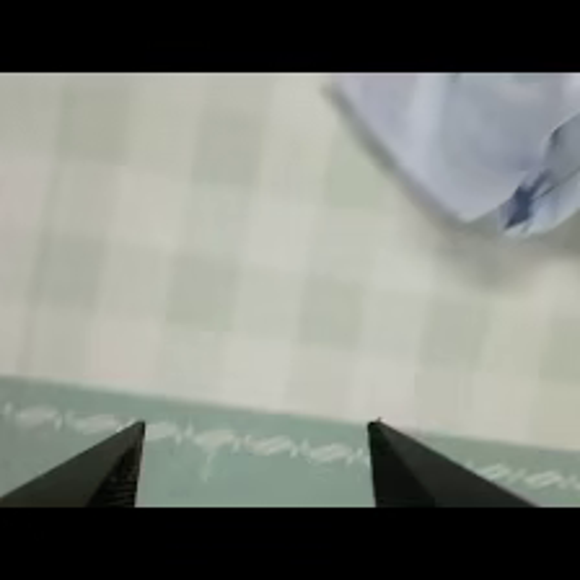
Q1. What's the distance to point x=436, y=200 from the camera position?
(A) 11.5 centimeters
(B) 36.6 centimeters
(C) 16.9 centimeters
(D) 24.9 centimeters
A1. (B) 36.6 centimeters

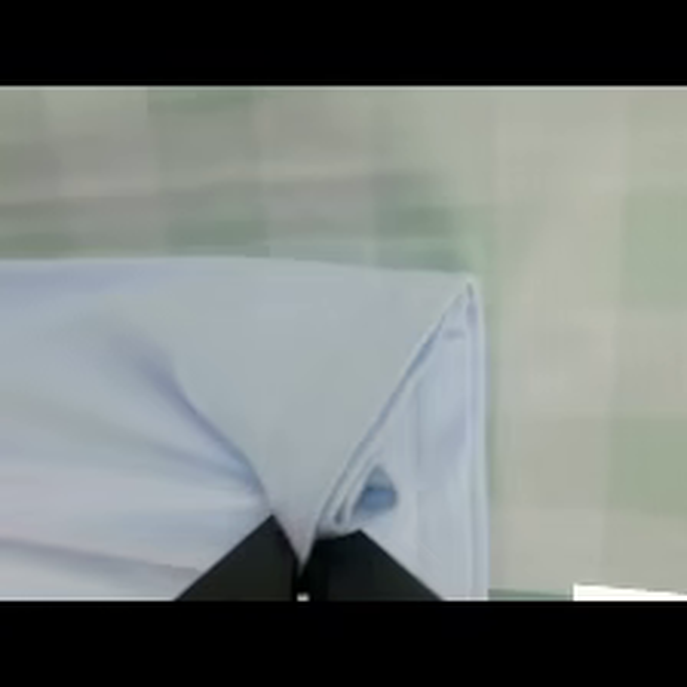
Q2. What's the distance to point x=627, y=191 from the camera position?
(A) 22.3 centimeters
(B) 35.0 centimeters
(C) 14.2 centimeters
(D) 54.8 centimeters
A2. (A) 22.3 centimeters

